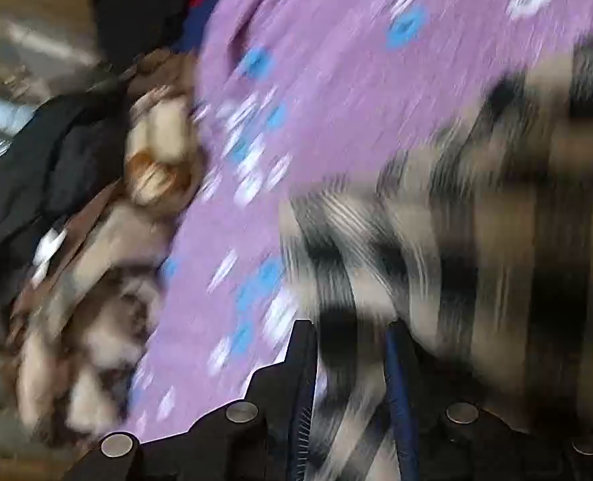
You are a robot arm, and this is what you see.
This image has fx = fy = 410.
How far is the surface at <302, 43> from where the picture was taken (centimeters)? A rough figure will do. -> Estimated at 27 cm.
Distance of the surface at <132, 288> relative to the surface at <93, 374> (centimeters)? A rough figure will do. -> roughly 11 cm
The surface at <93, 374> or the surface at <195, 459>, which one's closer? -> That's the surface at <195, 459>.
